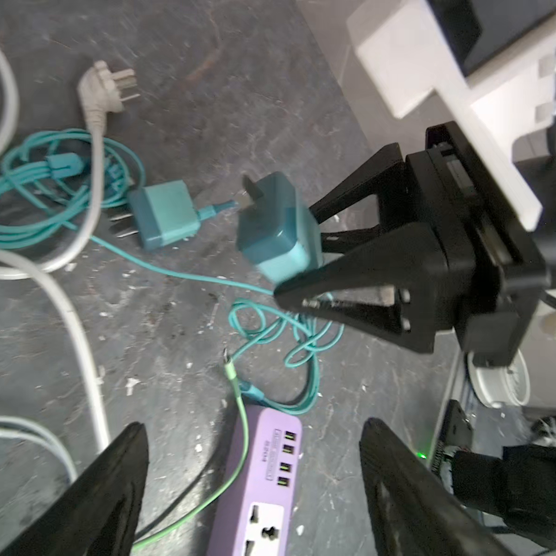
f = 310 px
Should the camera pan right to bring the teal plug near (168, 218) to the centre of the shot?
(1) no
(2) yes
1
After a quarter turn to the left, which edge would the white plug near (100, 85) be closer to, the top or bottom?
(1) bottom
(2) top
1
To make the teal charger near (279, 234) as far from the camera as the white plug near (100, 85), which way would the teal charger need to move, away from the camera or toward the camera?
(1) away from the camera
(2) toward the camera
1
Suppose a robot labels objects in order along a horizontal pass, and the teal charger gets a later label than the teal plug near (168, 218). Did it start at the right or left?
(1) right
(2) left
2
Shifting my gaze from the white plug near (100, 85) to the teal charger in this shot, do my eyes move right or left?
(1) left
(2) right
2
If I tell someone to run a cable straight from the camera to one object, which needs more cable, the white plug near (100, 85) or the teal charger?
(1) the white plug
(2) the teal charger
1
